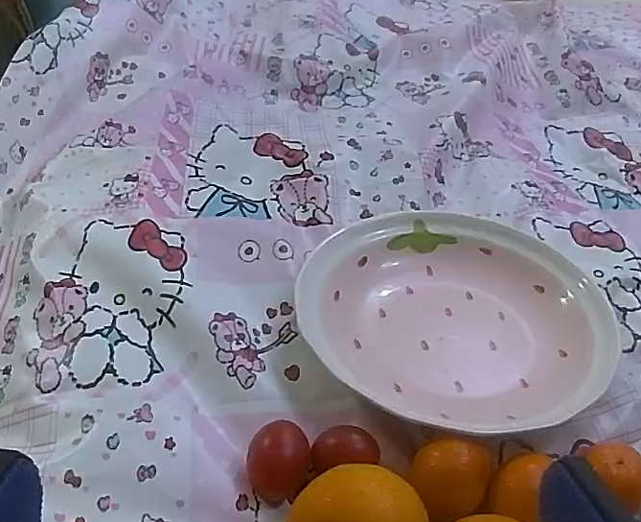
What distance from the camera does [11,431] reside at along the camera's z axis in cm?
27.6

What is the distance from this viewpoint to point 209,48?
0.618 metres

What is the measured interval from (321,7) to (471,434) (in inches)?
22.80

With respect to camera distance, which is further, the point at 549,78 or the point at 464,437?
the point at 549,78

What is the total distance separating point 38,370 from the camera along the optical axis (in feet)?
0.973

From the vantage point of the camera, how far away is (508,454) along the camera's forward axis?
275 mm

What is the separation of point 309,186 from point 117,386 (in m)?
0.221

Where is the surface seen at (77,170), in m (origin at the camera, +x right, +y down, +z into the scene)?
(-0.188, -0.072, 0.428)

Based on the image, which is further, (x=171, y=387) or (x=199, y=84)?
(x=199, y=84)

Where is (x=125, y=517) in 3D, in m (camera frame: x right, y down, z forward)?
(-0.088, 0.117, 0.241)

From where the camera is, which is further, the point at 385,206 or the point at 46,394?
the point at 385,206

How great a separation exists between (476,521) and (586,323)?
6.83 inches

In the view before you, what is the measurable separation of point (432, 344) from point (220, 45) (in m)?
0.435

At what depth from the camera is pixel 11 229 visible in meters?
0.402

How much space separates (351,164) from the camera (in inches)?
18.73

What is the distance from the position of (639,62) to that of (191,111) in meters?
0.592

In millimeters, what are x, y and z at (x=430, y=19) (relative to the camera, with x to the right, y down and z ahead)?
(153, -330, 754)

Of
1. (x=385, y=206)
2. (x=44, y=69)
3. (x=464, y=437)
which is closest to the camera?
(x=464, y=437)

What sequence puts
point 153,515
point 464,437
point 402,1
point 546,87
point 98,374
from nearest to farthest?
point 153,515 → point 464,437 → point 98,374 → point 546,87 → point 402,1

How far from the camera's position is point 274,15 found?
2.164ft

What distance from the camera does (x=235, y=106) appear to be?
0.530 metres

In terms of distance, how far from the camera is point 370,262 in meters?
0.398

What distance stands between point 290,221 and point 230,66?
0.219 m
